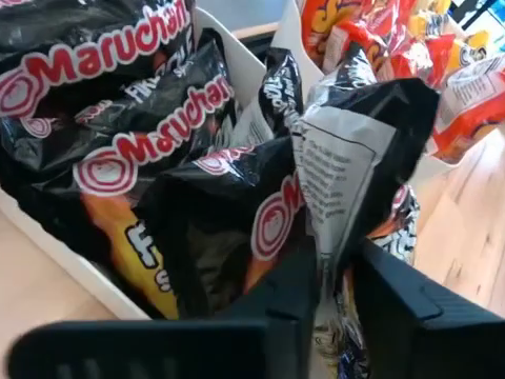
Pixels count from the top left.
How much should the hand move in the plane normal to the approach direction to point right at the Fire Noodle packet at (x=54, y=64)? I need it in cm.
The gripper should go 9.7 centimeters left and 5.7 centimeters up.
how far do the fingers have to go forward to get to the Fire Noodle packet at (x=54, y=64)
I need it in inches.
Close to 1.1 inches.
